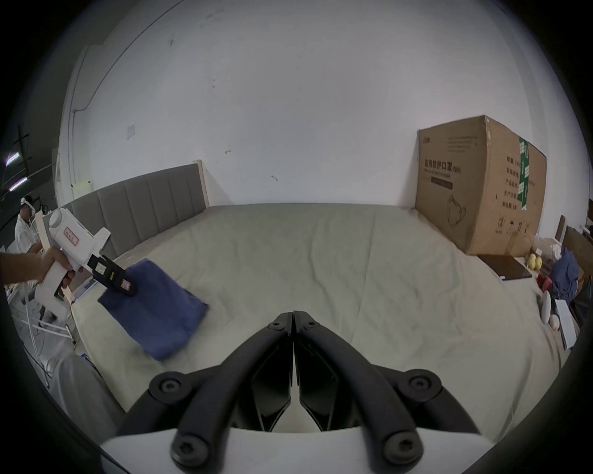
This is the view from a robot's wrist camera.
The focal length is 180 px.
Out of the point at (338, 214) and the point at (239, 167), closest to the camera is the point at (338, 214).
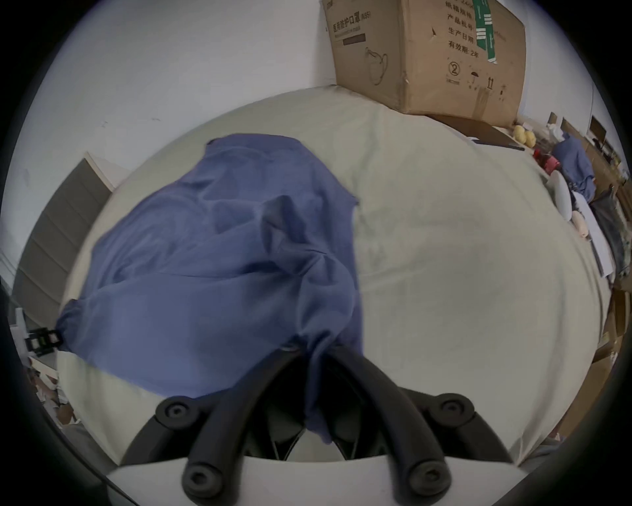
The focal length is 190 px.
Out of the point at (337, 96) and the point at (452, 355), closest to the camera is the point at (452, 355).
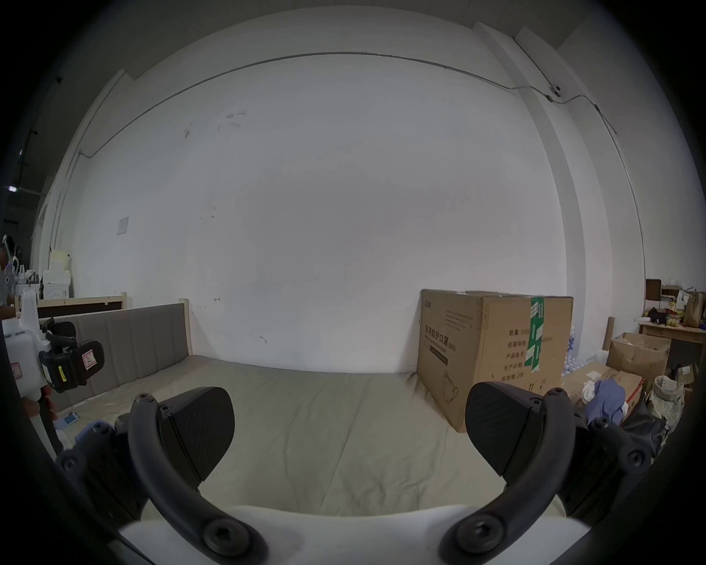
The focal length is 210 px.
Out of the point at (270, 258) and the point at (285, 430), closest to the camera is the point at (285, 430).
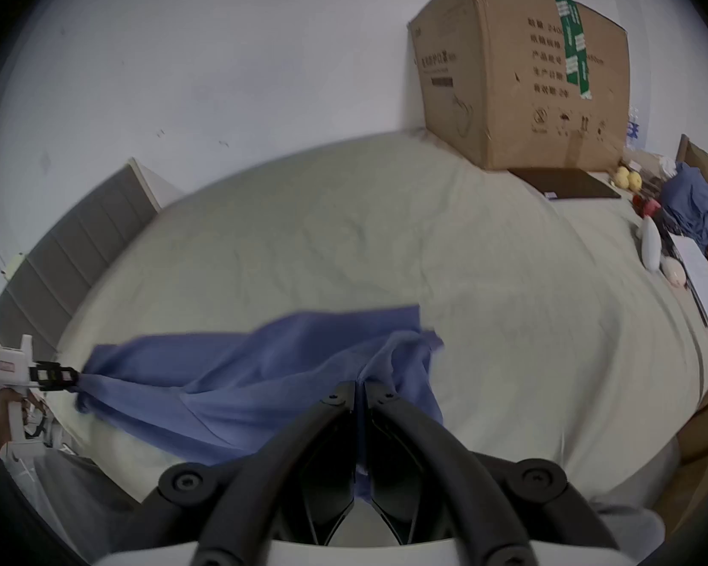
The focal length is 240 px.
Out of the point at (222, 244) and the point at (264, 278), closest to the camera is the point at (264, 278).
